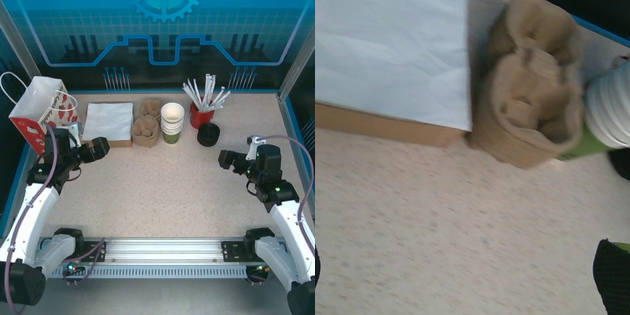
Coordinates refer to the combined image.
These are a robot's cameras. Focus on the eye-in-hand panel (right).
The napkin box @ (x=360, y=36) is how far from the camera? No need to be exact.
11 inches
What's the distance from my viewpoint to the spot at (x=349, y=274)? No need to be exact.
10 inches
Please tell me the depth of the carriers @ (x=529, y=109) as seen from the camera. No need to be exact.
14 inches
From this vantage point, how far off is the spot at (x=505, y=171)? No need to be exact.
15 inches
How far is it from the carriers @ (x=529, y=109) over to the napkin box @ (x=360, y=36)? No need to be exact.
8 inches
Estimate, in the real 3D scene, the distance from the spot at (x=434, y=284) to the spot at (x=349, y=274). No need to be exact.
3 inches
Depth estimate for the spot at (x=419, y=60), please. No need to be exact.
12 inches
